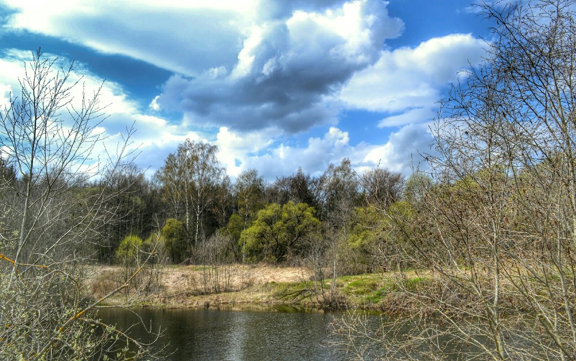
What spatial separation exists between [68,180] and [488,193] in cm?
590

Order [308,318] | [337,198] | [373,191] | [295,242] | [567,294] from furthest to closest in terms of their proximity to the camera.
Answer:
1. [337,198]
2. [295,242]
3. [308,318]
4. [373,191]
5. [567,294]

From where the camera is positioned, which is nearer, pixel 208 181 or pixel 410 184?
pixel 410 184

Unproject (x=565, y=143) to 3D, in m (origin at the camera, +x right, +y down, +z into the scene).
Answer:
(3.65, -0.49, 5.07)

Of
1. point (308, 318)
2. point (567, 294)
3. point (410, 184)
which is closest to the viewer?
point (567, 294)

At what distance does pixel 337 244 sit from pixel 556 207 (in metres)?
24.3

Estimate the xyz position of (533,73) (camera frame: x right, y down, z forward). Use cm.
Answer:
(358, -155, 561)

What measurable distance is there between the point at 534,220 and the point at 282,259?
32.5 m

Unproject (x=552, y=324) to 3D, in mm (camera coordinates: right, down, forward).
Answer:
(2882, 1571, 4199)

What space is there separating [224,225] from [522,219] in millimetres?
37631

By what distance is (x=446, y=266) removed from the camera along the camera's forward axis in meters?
5.54

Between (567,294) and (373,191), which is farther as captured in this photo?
(373,191)

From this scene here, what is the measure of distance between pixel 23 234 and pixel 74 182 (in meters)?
1.43

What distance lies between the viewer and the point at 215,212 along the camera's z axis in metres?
41.7

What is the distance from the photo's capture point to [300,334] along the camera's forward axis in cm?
1762

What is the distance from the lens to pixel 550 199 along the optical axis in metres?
4.25

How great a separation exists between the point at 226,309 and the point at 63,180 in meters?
21.0

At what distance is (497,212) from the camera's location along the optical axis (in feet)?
16.2

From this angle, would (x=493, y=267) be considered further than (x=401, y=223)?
No

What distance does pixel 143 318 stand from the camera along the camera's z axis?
71.4 ft

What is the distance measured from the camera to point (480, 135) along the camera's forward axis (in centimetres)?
552

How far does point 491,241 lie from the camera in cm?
509

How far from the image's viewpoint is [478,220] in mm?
5098
